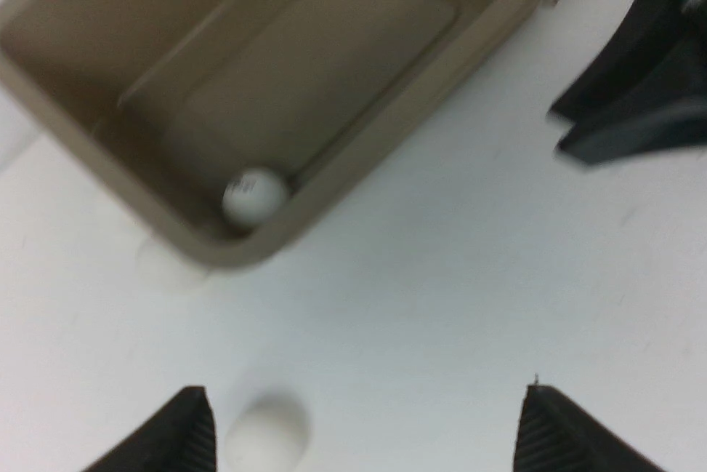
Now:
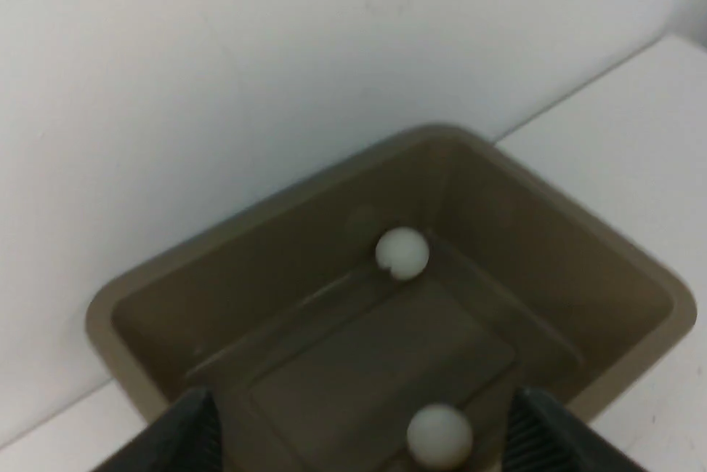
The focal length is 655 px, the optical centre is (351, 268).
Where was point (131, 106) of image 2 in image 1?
out of view
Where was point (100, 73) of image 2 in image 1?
out of view
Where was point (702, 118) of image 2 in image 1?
out of view
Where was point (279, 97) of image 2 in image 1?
out of view
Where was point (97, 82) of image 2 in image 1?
out of view
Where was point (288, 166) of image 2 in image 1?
out of view
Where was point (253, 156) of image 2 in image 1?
out of view
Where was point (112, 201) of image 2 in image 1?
out of view
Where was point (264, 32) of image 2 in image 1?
out of view
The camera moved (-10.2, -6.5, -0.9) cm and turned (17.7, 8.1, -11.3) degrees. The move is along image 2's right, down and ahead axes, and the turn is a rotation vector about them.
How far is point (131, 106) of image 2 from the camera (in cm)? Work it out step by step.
Match in image 1: out of view, so can't triangulate
Depth by eye ≈ 31.1 cm
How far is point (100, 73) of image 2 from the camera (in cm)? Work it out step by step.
Match in image 1: out of view, so can't triangulate
Depth by eye ≈ 28.8 cm
